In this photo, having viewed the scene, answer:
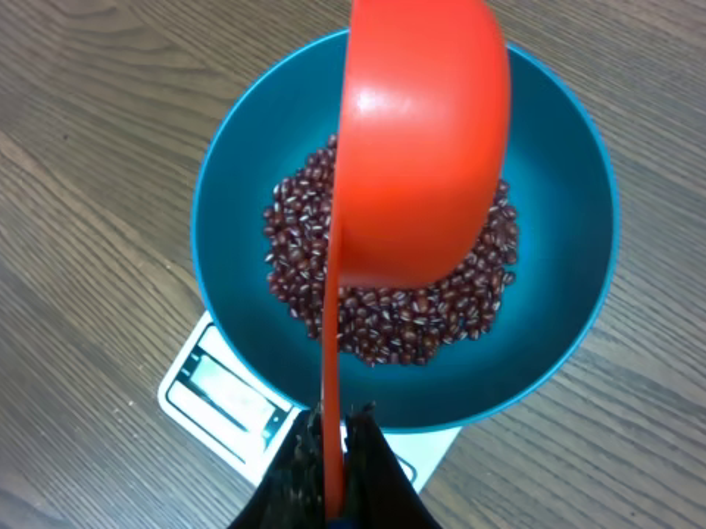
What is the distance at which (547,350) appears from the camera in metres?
0.183

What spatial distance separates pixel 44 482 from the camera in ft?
0.961

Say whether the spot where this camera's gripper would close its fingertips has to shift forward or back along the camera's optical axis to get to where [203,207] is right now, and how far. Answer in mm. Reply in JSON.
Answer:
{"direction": "forward", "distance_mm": 106}

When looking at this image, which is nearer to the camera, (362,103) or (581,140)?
(362,103)

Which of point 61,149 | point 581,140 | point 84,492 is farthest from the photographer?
point 61,149

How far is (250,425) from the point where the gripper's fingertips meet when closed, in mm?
188

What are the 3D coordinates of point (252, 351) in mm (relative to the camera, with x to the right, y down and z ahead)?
(-41, 36, 194)

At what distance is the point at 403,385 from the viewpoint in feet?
0.726

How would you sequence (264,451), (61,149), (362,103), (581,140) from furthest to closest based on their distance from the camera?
(61,149) > (264,451) > (581,140) > (362,103)

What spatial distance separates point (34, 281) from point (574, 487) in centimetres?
35.5

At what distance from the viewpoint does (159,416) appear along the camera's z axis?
0.291 meters

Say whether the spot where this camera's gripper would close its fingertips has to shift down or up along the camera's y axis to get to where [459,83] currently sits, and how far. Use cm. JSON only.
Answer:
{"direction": "up", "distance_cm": 6.8}

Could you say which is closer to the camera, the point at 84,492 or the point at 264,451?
the point at 264,451

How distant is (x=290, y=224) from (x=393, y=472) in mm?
182

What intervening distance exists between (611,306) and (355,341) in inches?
5.85

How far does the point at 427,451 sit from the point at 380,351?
0.204 ft

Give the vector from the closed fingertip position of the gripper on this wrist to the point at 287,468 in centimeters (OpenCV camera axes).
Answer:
(-0.8, -0.5, -2.7)

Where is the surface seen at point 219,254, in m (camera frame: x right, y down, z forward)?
(-0.058, -0.004, 0.209)

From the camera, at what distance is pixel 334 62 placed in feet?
0.696

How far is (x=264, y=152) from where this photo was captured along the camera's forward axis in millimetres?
229

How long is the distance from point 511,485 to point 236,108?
0.239 m

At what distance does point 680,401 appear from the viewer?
0.842ft

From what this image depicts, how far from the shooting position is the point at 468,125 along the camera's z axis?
0.293ft

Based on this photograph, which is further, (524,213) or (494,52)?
(524,213)

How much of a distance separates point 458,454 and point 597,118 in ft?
0.704

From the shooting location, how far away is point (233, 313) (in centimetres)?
20.2

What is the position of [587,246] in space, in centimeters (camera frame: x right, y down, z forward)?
(9.3, -0.7, 19.0)
